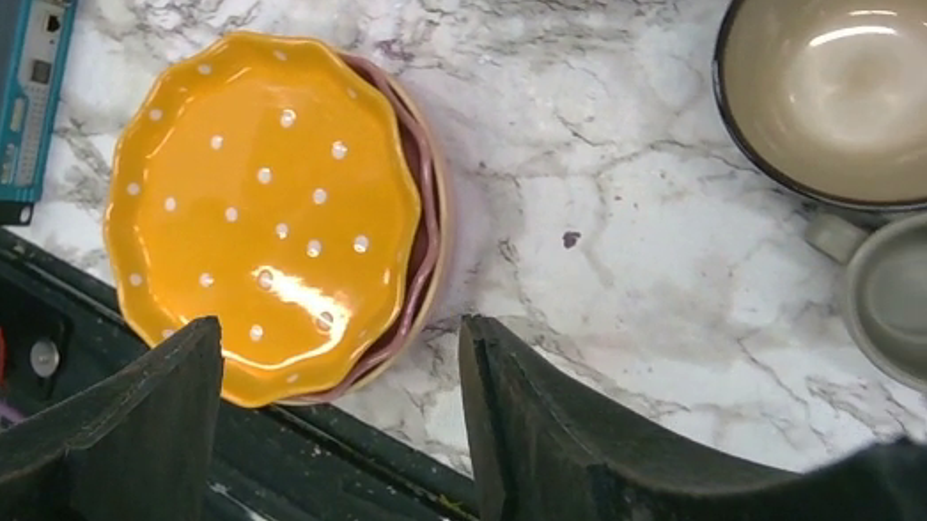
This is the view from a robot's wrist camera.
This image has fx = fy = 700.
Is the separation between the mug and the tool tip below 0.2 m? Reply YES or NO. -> NO.
